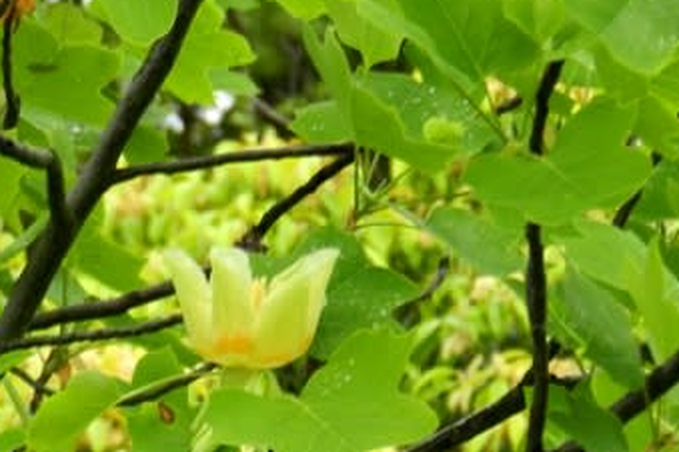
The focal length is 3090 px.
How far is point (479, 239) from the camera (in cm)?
124.1
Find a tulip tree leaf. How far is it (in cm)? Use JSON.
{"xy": [329, 411], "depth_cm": 112.6}
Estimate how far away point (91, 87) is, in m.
1.485
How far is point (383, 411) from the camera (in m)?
1.127
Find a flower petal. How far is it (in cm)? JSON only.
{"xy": [293, 309], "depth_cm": 115.2}
